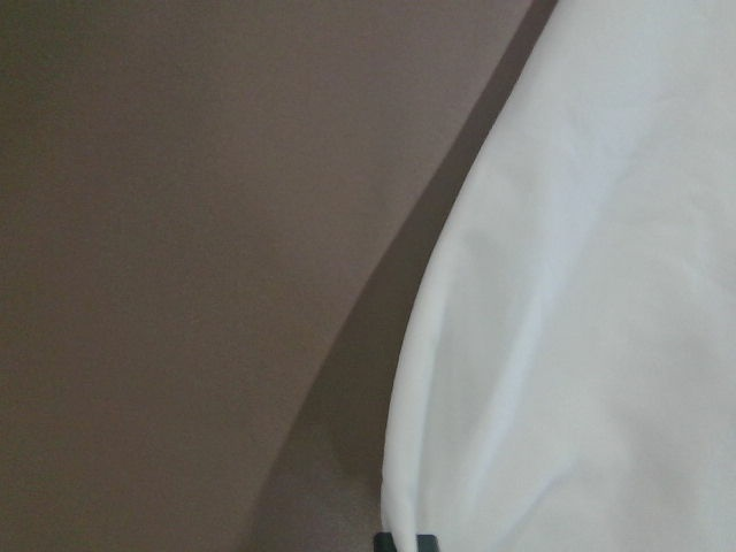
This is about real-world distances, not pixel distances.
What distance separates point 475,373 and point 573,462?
0.166 ft

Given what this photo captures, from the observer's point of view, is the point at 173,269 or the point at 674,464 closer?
the point at 173,269

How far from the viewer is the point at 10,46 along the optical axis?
0.550ft

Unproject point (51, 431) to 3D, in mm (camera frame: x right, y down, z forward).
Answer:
(-100, 48, 168)

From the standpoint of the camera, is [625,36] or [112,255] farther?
[625,36]

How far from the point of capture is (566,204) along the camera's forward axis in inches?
7.66

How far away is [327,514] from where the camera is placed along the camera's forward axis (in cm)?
18.3

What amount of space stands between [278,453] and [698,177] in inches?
7.48

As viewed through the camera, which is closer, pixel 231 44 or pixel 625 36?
pixel 231 44

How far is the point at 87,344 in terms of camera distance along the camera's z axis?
0.171 m

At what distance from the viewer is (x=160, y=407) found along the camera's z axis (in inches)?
6.86

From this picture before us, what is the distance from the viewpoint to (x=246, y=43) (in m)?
0.181

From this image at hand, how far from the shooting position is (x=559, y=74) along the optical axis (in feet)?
0.648

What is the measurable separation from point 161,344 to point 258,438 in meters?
0.045

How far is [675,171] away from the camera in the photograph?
208mm

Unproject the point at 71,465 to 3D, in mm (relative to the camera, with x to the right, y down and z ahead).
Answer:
(-94, 59, 169)

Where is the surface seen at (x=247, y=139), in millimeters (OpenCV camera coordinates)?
(-41, -47, 180)

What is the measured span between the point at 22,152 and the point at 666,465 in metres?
0.248

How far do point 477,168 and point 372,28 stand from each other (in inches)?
2.43

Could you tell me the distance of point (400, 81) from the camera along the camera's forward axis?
190 millimetres

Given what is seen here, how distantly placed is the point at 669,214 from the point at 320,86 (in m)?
0.141
